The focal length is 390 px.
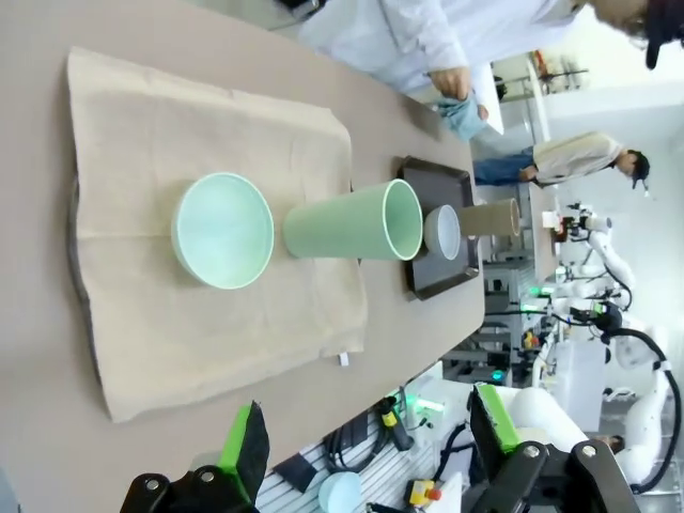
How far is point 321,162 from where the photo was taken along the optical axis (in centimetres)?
54.1

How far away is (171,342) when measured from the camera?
1.162 ft

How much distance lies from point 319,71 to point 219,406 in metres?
0.507

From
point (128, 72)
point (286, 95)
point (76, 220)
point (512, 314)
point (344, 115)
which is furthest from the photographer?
point (512, 314)

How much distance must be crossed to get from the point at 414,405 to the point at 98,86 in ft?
3.374

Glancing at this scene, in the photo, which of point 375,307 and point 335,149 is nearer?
point 335,149

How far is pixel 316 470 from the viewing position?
28.24 inches

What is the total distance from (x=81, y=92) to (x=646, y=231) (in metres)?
5.824

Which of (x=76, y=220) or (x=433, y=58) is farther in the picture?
(x=433, y=58)

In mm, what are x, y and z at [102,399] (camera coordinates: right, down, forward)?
(-226, 129, 301)

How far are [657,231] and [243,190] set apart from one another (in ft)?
18.678

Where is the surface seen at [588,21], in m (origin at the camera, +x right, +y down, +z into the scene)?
(3.281, -3.200, 3.686)

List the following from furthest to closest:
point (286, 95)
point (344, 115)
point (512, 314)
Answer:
point (512, 314)
point (344, 115)
point (286, 95)

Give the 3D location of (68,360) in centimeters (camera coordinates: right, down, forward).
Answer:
(-24.4, 8.8, 27.9)

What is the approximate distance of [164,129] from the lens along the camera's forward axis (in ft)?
1.157

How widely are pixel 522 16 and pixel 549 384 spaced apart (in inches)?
91.39

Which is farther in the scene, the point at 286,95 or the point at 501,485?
the point at 286,95

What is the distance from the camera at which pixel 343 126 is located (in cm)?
57.5

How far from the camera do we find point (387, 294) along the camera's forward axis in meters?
0.692

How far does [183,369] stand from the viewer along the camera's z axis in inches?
13.95

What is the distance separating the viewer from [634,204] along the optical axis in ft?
13.790

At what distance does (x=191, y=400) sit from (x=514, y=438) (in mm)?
363

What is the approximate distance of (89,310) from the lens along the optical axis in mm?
279
